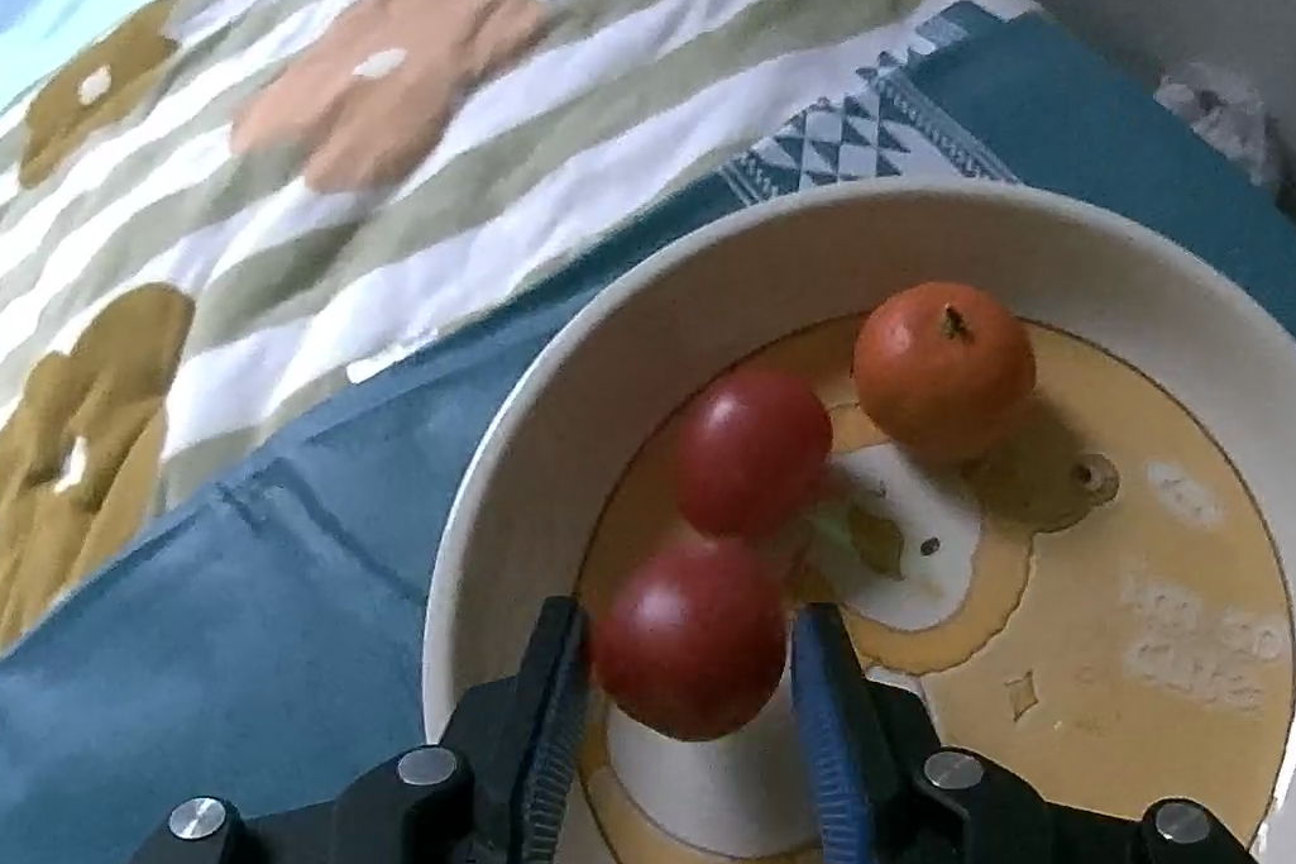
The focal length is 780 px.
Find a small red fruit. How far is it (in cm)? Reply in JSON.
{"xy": [687, 638], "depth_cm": 10.2}
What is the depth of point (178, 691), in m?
0.162
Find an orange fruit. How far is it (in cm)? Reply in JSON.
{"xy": [941, 371], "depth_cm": 14.6}
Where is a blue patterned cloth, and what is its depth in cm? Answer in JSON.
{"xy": [191, 736], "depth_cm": 15.6}
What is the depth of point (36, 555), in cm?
40.4
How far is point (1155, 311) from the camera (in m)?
0.159
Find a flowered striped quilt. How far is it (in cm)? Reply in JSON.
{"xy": [317, 68], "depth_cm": 58.8}
